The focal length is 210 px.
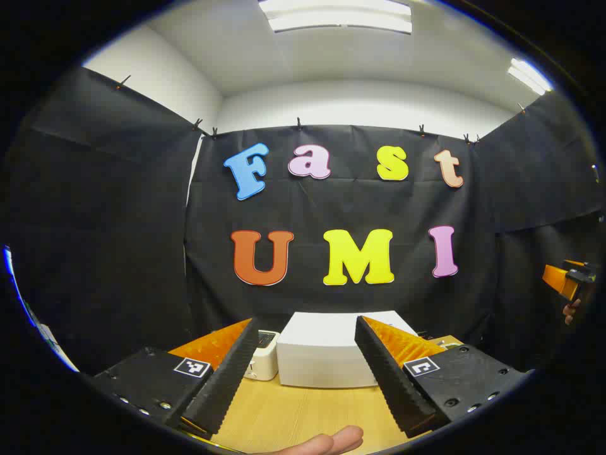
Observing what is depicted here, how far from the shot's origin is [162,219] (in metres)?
0.799

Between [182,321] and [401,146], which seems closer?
[182,321]

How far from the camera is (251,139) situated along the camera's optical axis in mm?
1043

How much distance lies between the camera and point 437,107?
3.538 ft

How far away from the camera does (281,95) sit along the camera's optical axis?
1.491 m

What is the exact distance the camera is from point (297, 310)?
852 millimetres

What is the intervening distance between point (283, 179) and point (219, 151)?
444 millimetres

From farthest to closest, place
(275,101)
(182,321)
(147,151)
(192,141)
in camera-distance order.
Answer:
(275,101) > (192,141) > (182,321) > (147,151)

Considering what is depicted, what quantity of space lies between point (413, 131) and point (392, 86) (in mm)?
800

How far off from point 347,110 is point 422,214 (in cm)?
105.1

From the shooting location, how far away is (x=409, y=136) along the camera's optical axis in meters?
1.003

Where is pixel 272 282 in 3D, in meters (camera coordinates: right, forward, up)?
(-0.142, 0.886, -0.287)

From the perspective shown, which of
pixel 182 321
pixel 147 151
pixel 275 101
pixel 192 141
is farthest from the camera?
pixel 275 101

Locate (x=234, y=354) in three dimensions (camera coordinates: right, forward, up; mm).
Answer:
(-40, 89, -83)

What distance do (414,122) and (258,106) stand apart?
1.312 m

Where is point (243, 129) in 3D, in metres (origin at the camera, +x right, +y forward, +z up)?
(-0.366, 1.069, 0.679)

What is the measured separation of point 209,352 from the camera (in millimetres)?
85

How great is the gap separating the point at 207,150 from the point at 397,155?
108.9 centimetres

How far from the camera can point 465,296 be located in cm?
73.9

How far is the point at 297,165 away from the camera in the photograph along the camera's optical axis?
989 millimetres

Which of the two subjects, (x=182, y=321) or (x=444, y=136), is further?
(x=444, y=136)

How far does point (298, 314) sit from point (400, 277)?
1.640ft

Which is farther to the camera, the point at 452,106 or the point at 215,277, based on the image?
the point at 452,106
